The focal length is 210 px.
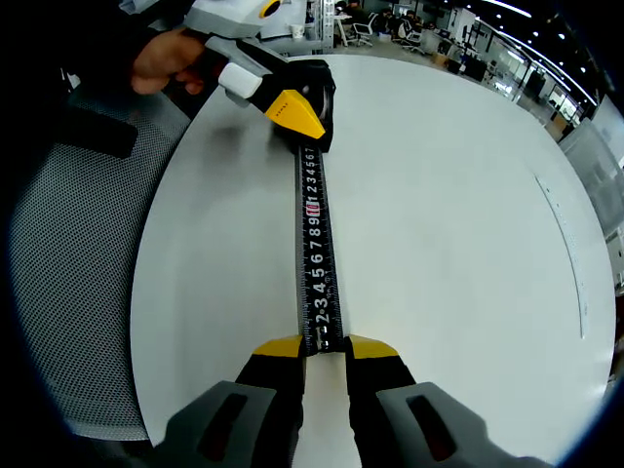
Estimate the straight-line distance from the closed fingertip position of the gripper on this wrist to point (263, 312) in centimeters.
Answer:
4.5

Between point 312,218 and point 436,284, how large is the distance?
10.8 cm

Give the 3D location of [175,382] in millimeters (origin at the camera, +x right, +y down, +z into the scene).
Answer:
(-117, 116, 105)

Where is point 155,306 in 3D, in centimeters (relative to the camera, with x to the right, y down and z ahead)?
(-14.5, 5.9, 13.2)

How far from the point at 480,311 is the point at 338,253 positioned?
0.13 m

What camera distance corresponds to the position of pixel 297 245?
149 millimetres

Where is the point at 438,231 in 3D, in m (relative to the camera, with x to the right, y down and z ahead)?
(0.102, -0.007, 0.159)

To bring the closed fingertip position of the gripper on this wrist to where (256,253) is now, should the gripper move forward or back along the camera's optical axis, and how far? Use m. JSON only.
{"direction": "forward", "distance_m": 0.027}

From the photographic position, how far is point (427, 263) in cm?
14.7

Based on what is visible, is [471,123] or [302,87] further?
[471,123]

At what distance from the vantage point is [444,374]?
0.11 meters

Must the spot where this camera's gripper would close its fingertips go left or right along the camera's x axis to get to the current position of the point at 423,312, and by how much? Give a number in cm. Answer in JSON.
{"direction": "right", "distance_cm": 7.2}

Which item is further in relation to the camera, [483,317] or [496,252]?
[496,252]

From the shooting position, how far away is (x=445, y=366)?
0.11 m

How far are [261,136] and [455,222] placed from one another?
0.741ft

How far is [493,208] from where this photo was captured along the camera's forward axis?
170 mm

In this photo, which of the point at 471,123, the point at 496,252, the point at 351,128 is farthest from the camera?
the point at 471,123

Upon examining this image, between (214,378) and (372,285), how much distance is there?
5.39 inches

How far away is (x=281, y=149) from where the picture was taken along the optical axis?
20.1cm

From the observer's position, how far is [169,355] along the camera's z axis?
115 mm

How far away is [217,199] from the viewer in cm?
17.6

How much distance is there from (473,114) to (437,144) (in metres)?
0.21

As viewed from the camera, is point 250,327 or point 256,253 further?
point 256,253

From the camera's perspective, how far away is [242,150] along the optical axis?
0.667ft

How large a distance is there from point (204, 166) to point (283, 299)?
17.3 cm

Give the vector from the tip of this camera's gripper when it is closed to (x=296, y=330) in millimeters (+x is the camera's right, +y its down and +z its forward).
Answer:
(-20, -1, 3)

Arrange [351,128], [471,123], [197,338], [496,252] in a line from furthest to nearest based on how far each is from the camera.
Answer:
[471,123] → [351,128] → [496,252] → [197,338]
